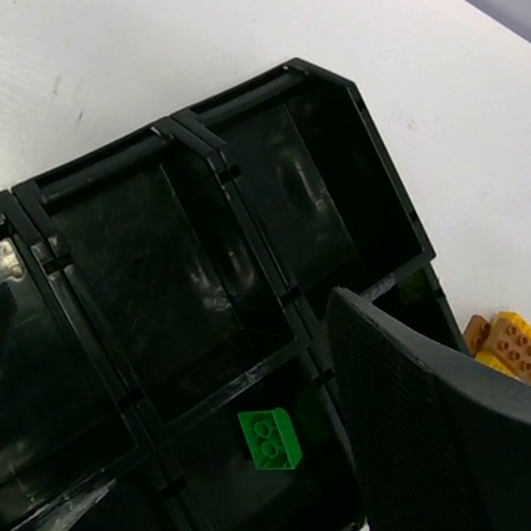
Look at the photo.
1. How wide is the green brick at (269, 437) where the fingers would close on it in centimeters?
4 centimetres
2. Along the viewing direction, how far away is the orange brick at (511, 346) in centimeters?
50 centimetres
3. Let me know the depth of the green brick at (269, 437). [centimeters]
43 centimetres
